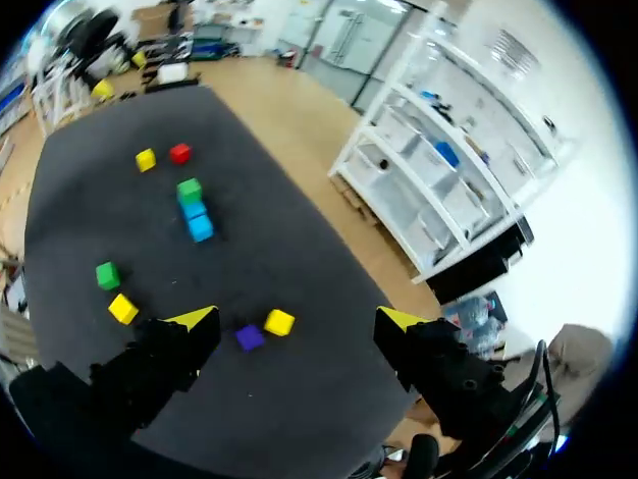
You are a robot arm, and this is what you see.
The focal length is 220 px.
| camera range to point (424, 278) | 151.5 centimeters |
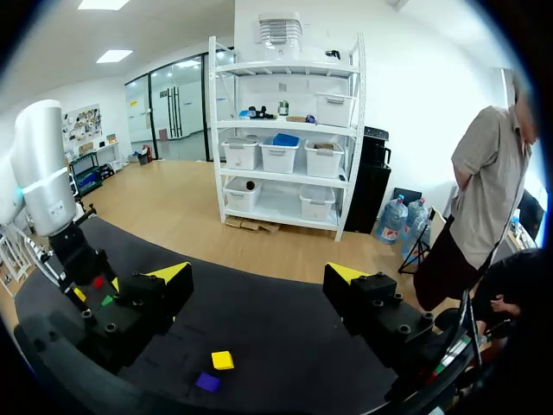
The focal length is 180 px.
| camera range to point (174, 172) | 305.9 centimeters |
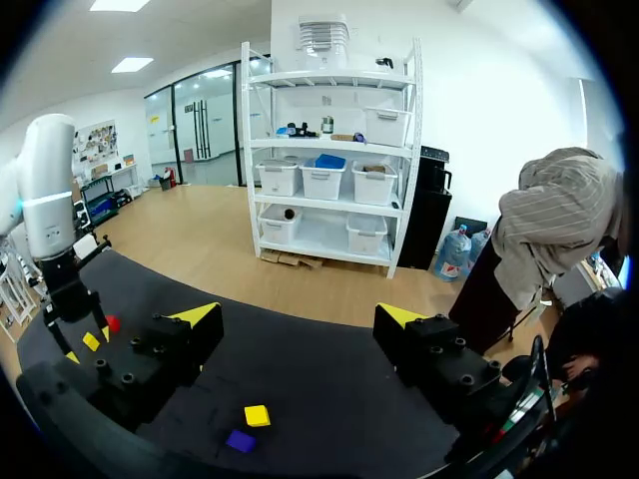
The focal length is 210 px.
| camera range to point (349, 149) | 121.0 centimeters |
